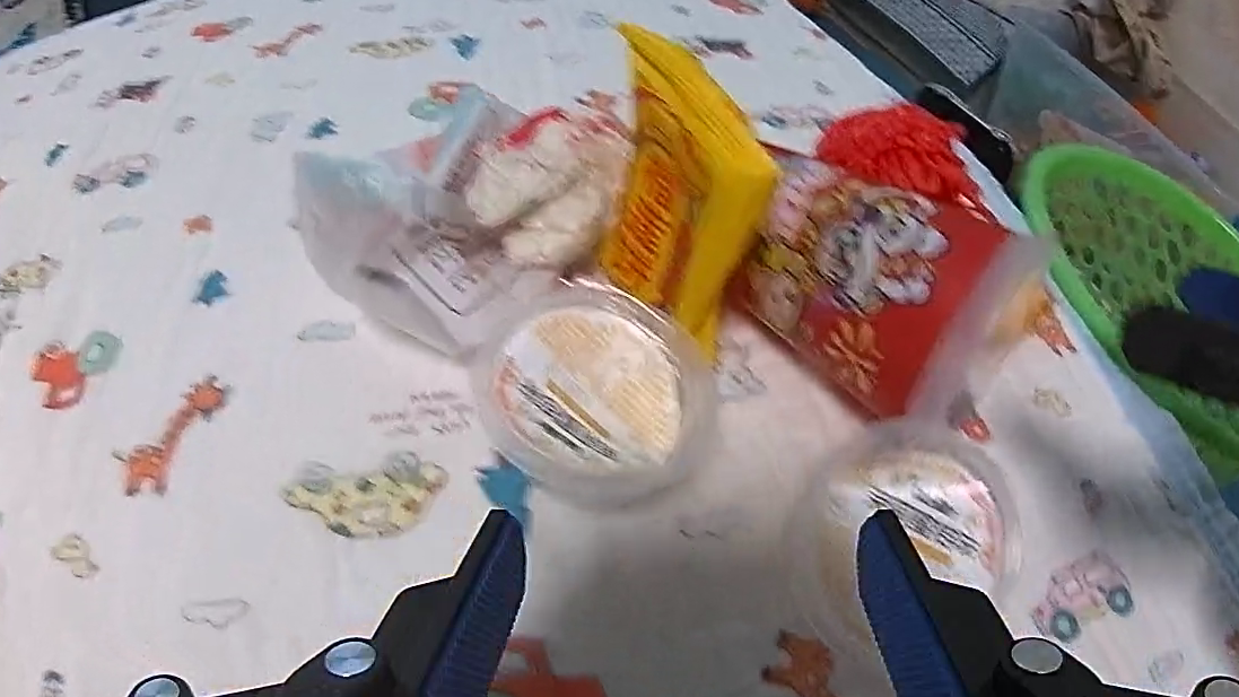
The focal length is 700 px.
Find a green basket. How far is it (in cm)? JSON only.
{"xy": [1130, 229], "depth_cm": 46.3}
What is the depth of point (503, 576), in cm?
10.3
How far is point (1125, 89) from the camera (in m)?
0.892
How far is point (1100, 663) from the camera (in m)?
0.193
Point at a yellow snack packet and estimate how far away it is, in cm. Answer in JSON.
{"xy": [703, 179], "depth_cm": 19.2}
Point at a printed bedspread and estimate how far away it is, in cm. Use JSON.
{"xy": [88, 414], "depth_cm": 18.1}
